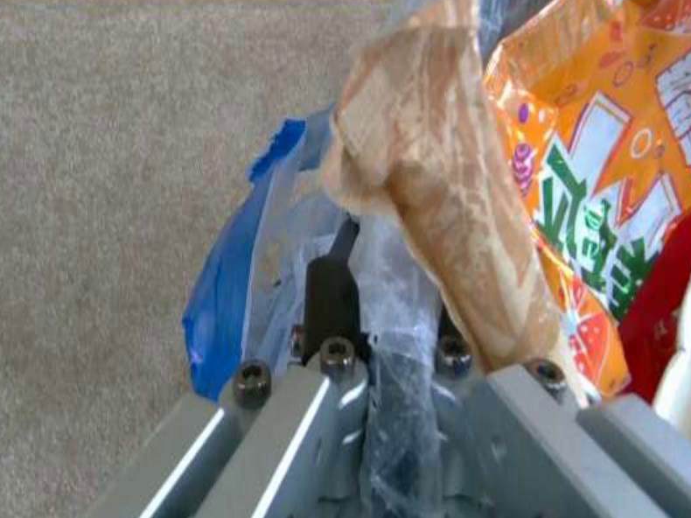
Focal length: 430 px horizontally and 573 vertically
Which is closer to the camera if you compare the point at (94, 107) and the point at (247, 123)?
Between the point at (94, 107) and the point at (247, 123), the one more in the foreground is the point at (94, 107).
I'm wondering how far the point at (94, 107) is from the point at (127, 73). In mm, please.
A straight line from the point at (127, 73) to the point at (94, 107) would be 49 mm long.
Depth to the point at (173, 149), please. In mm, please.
The z-distance from the camera to the point at (173, 149) is 456 mm.
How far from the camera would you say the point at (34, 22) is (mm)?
The range from the camera to the point at (34, 22) is 425 mm.
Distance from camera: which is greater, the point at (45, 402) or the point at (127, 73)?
Ranking the point at (45, 402) and the point at (127, 73) by depth, the farther comes out as the point at (127, 73).
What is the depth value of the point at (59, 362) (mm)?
The point at (59, 362) is at a depth of 357 mm.
